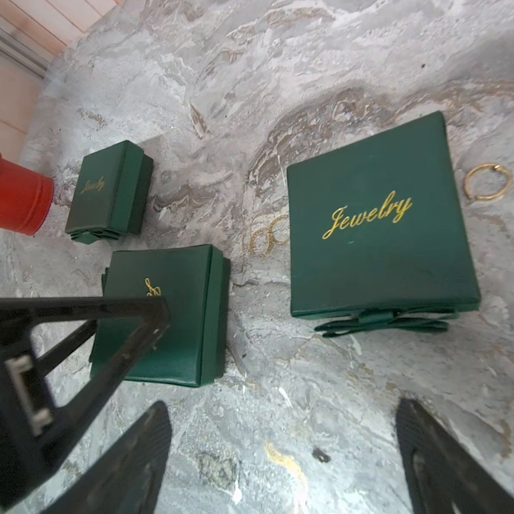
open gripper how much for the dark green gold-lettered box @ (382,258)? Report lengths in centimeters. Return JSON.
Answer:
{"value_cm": 8.3}
